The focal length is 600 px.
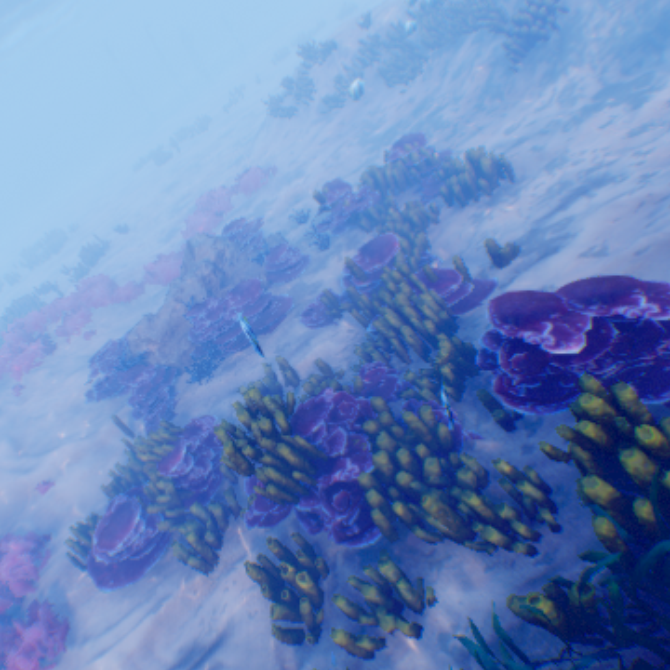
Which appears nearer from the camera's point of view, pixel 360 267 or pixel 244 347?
pixel 360 267

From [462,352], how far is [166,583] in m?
5.50

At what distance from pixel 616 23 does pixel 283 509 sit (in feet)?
43.1

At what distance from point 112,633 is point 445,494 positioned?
561 cm

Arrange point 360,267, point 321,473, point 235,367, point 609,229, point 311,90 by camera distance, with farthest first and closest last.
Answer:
point 311,90 → point 235,367 → point 360,267 → point 609,229 → point 321,473

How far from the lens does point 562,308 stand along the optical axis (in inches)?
233

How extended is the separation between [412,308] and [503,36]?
37.1 feet

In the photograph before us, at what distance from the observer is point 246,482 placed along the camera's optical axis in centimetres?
858

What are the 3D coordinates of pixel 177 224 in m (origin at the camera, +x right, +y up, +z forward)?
(-6.63, 4.59, 24.17)

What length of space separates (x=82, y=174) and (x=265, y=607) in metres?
65.2

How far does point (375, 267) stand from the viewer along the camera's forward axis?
1127 centimetres

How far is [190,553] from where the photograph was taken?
8200 millimetres

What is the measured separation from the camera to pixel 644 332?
222 inches

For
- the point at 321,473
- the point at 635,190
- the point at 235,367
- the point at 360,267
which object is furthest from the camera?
the point at 235,367

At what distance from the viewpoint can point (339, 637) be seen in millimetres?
5706

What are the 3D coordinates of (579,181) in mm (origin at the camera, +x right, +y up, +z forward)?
(4126, 2648, 11331)

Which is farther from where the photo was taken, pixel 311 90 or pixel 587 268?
pixel 311 90

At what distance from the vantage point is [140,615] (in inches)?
332

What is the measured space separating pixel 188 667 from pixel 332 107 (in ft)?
64.0

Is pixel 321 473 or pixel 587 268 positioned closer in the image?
pixel 321 473

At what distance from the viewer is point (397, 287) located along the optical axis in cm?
955

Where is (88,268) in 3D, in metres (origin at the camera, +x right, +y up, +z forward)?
(-11.47, 3.06, 26.19)

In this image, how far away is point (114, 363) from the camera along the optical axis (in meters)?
13.8
